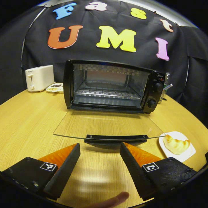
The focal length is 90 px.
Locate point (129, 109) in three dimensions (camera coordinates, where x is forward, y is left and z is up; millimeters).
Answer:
(314, -89, -22)

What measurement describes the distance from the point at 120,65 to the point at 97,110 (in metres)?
0.182

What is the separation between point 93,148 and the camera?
0.184m

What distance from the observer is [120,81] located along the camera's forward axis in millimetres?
465

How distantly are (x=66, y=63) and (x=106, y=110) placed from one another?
8.38 inches

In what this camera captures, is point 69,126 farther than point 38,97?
No

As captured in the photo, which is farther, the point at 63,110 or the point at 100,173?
the point at 63,110

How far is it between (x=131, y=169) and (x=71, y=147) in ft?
0.309

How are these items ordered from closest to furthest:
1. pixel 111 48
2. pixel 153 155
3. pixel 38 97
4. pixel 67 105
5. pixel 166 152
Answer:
pixel 153 155 → pixel 166 152 → pixel 67 105 → pixel 38 97 → pixel 111 48

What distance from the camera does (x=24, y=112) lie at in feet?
0.821

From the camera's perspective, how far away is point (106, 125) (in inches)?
10.24

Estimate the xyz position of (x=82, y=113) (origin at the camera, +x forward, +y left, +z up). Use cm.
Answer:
(30.5, 7.2, -3.6)

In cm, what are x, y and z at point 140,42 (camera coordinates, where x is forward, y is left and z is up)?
(56.3, -30.6, 58.5)

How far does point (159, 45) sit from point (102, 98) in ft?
2.604

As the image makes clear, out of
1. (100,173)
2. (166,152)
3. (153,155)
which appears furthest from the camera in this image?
(166,152)

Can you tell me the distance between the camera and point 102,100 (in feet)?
1.096

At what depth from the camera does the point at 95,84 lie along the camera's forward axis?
1.458ft

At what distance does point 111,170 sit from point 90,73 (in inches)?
18.04

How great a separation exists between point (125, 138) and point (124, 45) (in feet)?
2.423

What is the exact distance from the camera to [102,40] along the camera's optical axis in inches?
21.77

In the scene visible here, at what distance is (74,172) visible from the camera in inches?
4.79

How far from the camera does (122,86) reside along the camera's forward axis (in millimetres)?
462

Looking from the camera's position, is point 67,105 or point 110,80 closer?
point 67,105
